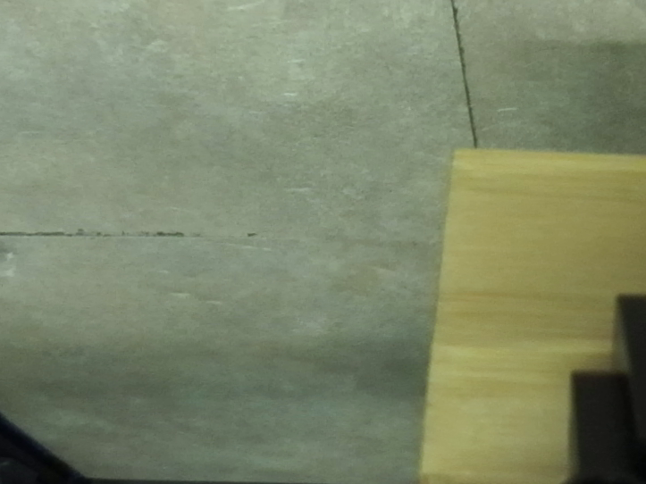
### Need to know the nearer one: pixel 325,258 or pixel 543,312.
pixel 543,312

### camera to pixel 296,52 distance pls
299 millimetres

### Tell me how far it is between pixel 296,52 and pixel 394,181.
66 millimetres

